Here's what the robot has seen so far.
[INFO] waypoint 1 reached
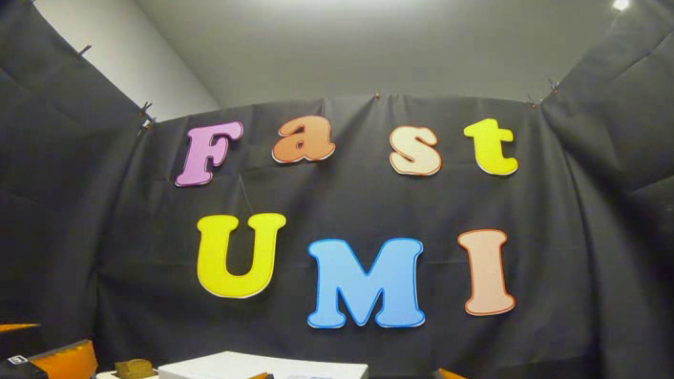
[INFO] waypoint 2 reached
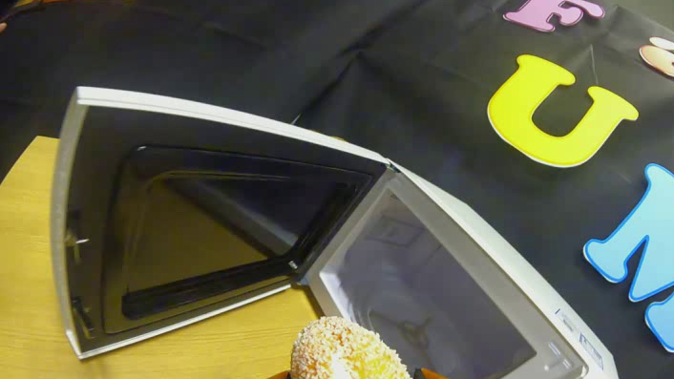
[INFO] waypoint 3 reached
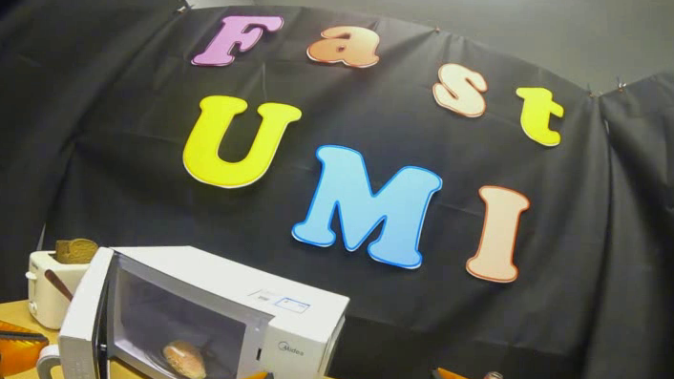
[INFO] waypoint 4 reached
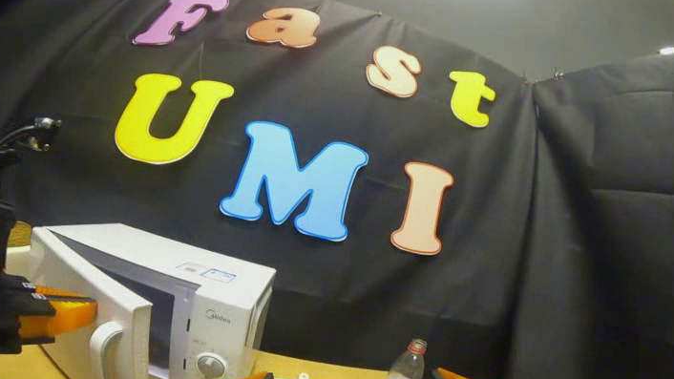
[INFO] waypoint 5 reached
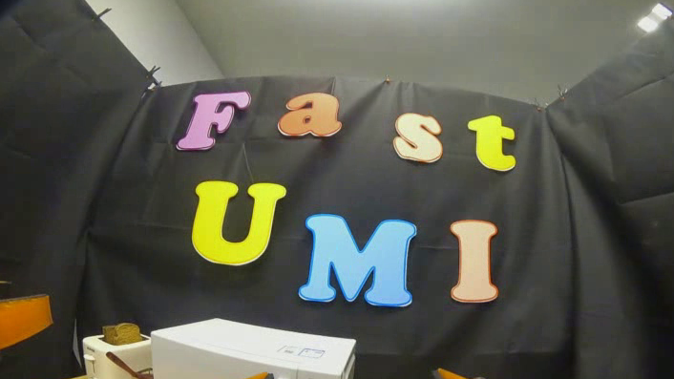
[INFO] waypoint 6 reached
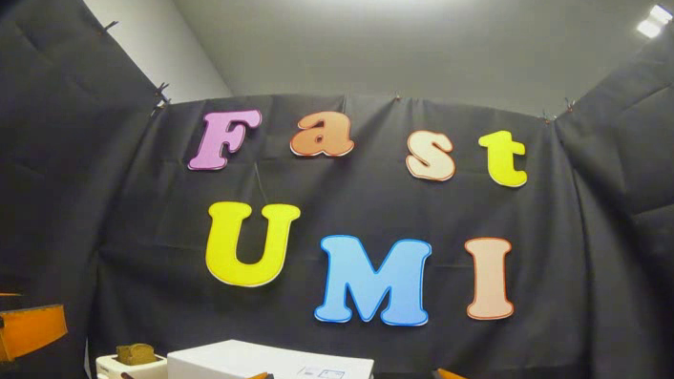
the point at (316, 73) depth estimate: 2.69 m.
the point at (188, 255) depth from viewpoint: 0.97 m.
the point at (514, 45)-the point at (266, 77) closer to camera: The point at (514, 45).
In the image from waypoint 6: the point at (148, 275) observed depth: 0.92 m.
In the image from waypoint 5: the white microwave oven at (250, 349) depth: 0.48 m.
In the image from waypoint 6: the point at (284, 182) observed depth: 1.09 m.
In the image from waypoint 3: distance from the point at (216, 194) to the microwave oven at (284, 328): 0.62 m.
